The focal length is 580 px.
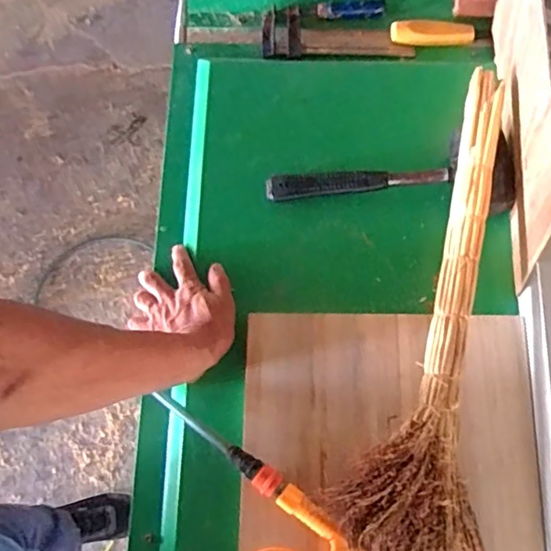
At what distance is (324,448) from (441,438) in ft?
0.404

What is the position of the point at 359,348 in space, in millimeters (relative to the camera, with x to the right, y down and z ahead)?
(94, 83, 627)

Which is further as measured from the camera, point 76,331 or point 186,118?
point 186,118

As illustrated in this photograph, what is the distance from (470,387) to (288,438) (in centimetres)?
20.2

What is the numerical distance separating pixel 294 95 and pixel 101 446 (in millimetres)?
968

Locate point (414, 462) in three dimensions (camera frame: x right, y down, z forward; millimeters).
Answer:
(138, 186, 546)

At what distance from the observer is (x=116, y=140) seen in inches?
65.44

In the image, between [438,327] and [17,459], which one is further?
[17,459]

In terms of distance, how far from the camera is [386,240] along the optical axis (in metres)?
0.698

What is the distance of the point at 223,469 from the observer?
627mm

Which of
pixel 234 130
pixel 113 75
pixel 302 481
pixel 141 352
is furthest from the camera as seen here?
pixel 113 75

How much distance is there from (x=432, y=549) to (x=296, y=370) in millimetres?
228

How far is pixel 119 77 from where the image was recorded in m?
1.742

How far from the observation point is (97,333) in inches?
19.25

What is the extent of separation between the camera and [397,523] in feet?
1.728

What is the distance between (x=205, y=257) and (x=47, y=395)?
1.029 ft

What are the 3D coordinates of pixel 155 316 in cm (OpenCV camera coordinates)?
(-13.7, 5.0, 67.5)

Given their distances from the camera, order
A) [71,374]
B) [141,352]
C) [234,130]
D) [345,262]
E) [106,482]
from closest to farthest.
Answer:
[71,374], [141,352], [345,262], [234,130], [106,482]

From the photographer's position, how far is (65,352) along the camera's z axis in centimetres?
45.0

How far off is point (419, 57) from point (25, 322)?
2.056 feet

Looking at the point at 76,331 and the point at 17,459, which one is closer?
the point at 76,331

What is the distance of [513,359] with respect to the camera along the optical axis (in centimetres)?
61.8

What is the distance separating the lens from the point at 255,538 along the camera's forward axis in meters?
0.560
